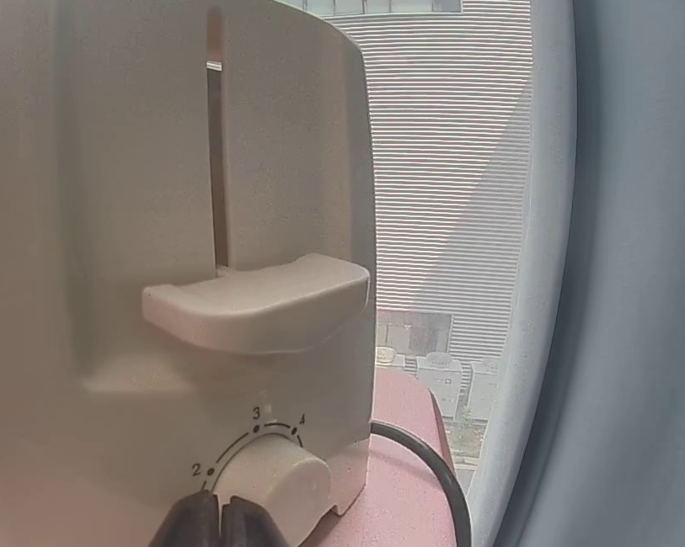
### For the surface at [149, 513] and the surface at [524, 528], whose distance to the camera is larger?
surface at [524, 528]

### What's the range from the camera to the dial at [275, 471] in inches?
3.7

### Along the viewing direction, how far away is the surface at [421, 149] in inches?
21.7

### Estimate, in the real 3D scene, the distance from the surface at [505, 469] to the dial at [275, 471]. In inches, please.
16.0

